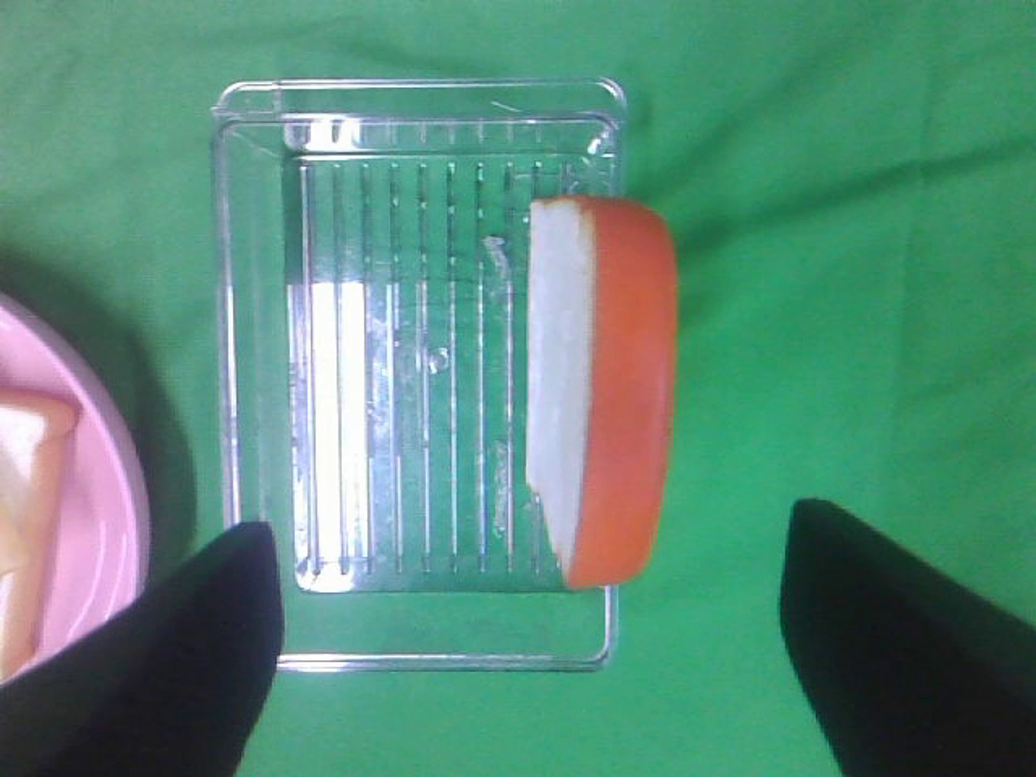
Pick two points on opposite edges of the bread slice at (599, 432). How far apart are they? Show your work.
True size ≈ 9.4 cm
Edges: (598, 585), (603, 200)
Size in pixels = sqrt((603 - 598)^2 + (585 - 200)^2) = 385 px
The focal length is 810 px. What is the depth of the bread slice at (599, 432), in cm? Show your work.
Distance from the camera = focal length * true size / size in pixels = 810 * 9.4 / 385 = 19.8 cm
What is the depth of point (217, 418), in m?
0.32
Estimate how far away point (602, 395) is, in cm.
18.3
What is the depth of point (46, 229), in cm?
31.6
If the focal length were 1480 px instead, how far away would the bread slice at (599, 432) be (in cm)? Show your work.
Distance from the camera = focal length * true size / size in pixels = 1480 * 9.4 / 385 = 36.1 cm
